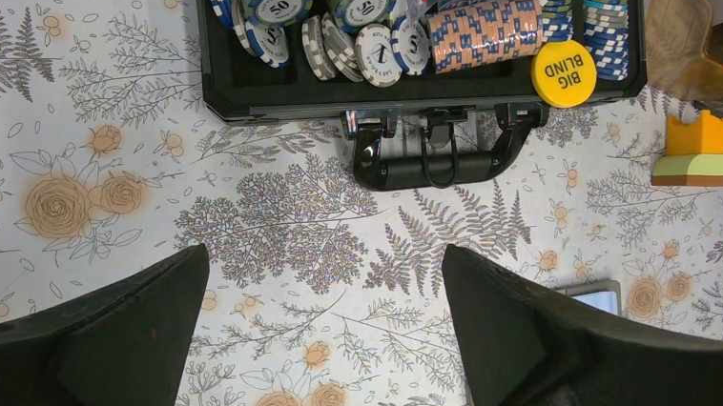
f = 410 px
**Please report the left/right offset of the chip case @ x=423, y=158 from the gripper. Report lengths in cm.**
Right by 6.9 centimetres

**gripper pushed 8.9 centimetres where it points... still short of the chip case @ x=423, y=158? Return a boolean.**
True

